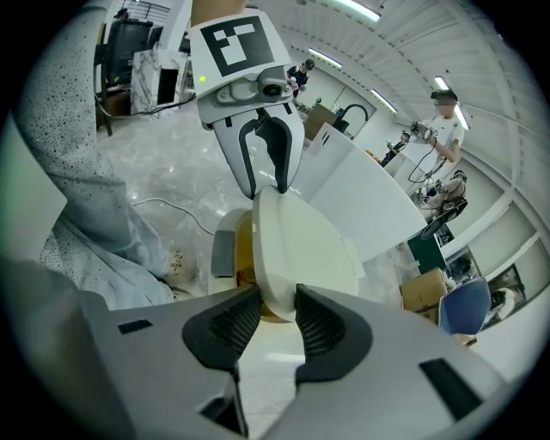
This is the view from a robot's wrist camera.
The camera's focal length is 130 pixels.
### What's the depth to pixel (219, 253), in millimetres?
151 millimetres

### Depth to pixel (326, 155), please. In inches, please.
27.1 inches

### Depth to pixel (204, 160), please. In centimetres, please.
84.5 centimetres

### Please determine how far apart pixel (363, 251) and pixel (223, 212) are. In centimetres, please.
93.4 centimetres

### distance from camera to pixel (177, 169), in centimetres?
68.8 centimetres

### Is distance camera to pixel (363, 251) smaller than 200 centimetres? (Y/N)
Y

